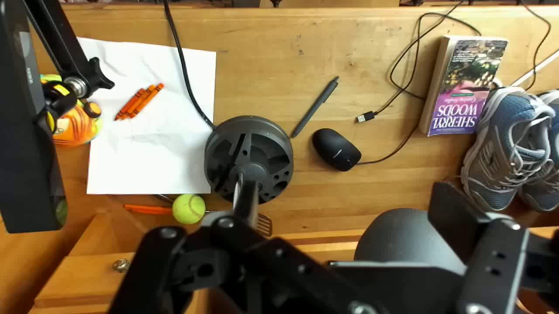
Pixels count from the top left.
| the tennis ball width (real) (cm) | 6 |
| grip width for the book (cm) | 10 |
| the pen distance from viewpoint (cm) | 59 |
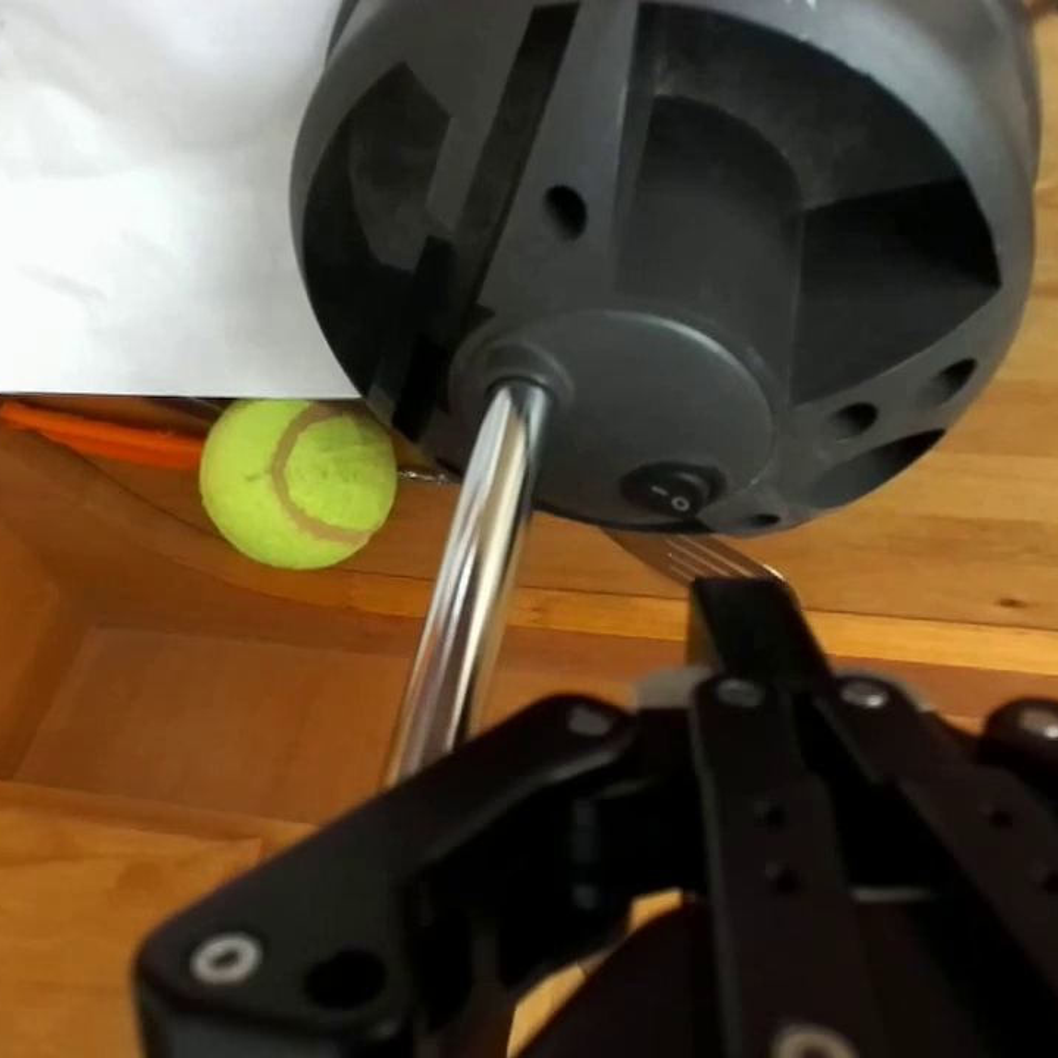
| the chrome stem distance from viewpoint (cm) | 18 |
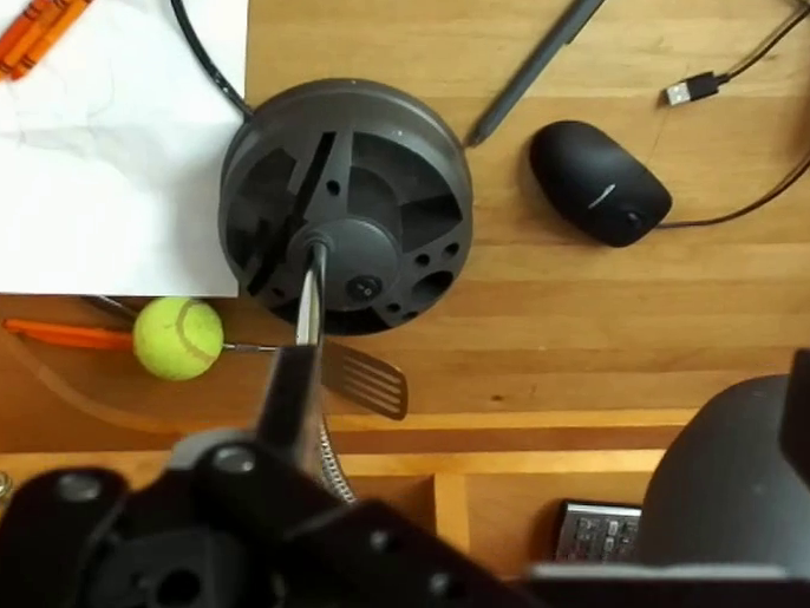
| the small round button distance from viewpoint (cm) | 53 |
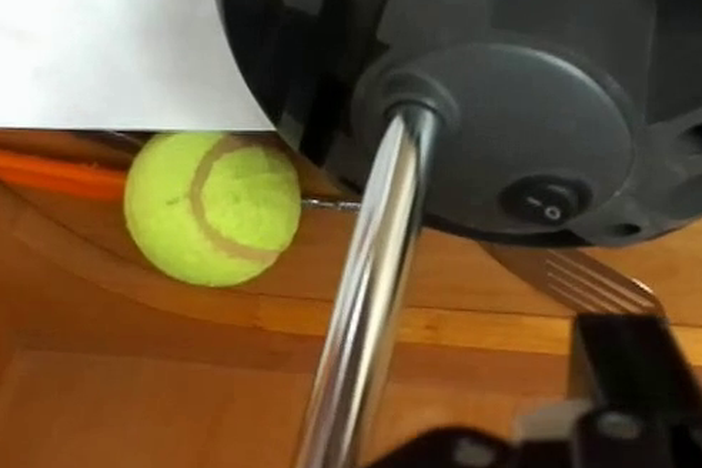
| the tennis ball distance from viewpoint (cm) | 36 |
